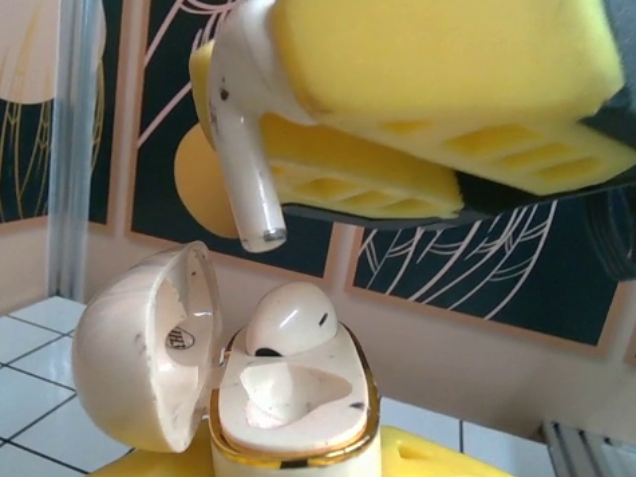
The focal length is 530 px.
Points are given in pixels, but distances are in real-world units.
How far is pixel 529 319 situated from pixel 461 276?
0.098 meters

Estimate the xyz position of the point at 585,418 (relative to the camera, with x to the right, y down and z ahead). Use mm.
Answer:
(337, 227, 676)

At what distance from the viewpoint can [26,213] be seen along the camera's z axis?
0.740m

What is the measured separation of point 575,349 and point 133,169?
25.58 inches

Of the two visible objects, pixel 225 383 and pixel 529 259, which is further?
pixel 529 259

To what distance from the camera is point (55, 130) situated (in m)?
0.761

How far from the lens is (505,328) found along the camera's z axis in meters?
0.684

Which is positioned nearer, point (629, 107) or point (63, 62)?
point (629, 107)

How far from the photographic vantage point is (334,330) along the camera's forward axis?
86 mm

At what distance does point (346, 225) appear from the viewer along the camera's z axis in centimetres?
71.5

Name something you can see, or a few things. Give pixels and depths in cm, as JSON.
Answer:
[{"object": "held earbud", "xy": [239, 125], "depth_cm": 6.9}, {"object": "seated earbud", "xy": [289, 320], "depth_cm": 8.1}]

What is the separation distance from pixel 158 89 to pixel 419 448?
2.470 ft

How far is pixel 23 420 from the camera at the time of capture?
0.480 m

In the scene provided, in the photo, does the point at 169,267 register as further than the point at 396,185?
No

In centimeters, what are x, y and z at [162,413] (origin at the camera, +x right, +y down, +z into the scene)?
(-1.8, 2.0, 6.0)

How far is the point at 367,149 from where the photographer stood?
3.68 inches

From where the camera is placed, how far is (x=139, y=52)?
2.443 feet

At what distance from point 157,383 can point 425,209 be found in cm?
7.1
